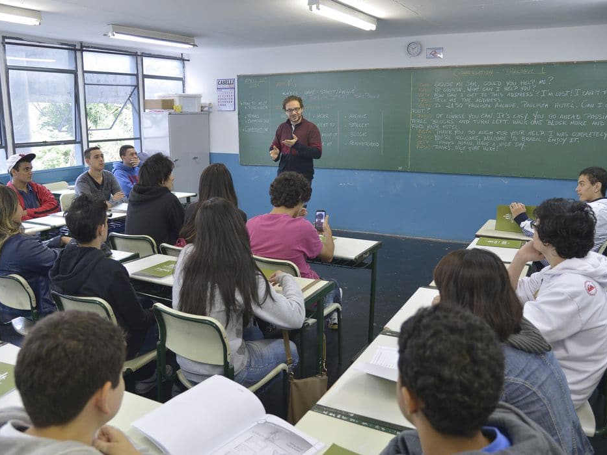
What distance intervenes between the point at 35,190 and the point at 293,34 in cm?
349

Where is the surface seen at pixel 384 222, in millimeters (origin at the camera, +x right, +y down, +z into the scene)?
(1116, -67, 7183)

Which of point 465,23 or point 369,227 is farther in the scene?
point 369,227

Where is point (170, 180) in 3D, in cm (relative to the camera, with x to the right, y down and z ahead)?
(-102, -36, 403)

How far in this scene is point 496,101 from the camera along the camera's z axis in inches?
244

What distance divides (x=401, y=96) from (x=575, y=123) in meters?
2.05

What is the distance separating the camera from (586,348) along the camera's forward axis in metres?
1.89

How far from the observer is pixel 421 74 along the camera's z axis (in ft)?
21.6

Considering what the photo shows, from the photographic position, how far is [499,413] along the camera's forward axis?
104 cm

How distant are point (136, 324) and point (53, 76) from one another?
5651 millimetres

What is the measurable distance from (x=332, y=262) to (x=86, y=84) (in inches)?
213

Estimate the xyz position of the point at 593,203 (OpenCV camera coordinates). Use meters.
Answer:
(2.07, -0.17, 3.75)

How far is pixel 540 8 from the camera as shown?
486cm

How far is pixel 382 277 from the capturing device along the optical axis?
527 centimetres

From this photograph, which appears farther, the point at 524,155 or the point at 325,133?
the point at 325,133

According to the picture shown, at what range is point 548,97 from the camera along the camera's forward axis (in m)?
5.94

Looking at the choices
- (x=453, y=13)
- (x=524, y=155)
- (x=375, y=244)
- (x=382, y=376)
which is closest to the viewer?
(x=382, y=376)

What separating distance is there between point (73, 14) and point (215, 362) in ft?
14.8

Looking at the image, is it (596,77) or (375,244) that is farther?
(596,77)

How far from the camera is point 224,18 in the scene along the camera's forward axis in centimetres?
546

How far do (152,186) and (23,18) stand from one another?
268cm

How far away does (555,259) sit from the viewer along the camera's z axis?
2134 millimetres

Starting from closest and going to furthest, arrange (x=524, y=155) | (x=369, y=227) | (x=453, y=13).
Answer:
(x=453, y=13) → (x=524, y=155) → (x=369, y=227)
